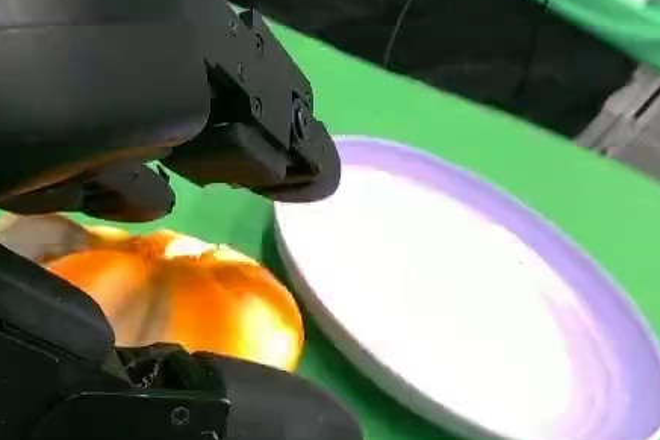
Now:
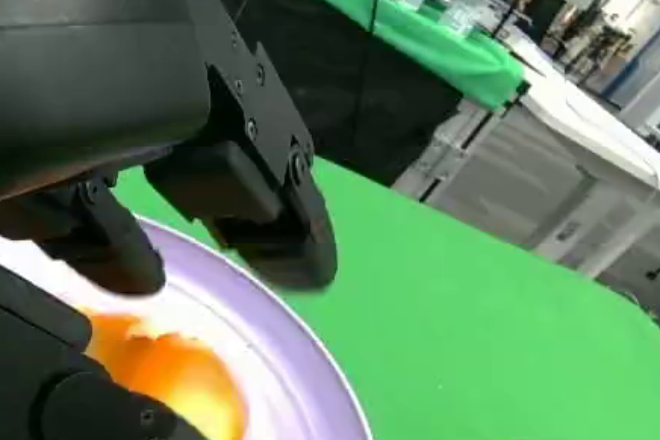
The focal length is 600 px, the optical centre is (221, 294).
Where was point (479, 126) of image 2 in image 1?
[654, 95]
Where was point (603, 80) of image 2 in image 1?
out of view
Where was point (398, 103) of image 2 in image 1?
[568, 74]
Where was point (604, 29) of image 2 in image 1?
out of view
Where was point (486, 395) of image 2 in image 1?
out of view
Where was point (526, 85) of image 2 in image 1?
out of view
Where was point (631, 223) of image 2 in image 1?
out of view
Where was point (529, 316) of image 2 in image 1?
out of view
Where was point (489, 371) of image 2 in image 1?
out of view
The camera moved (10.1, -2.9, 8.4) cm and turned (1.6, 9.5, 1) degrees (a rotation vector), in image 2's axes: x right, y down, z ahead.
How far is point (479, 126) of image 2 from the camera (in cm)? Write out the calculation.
Same point in image 1: (654, 95)
Lens distortion: too large to triangulate
Depth by eye ≈ 94.8 cm
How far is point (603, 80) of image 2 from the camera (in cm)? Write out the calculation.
Same point in image 1: out of view, so can't triangulate
Depth by eye ≈ 493.9 cm
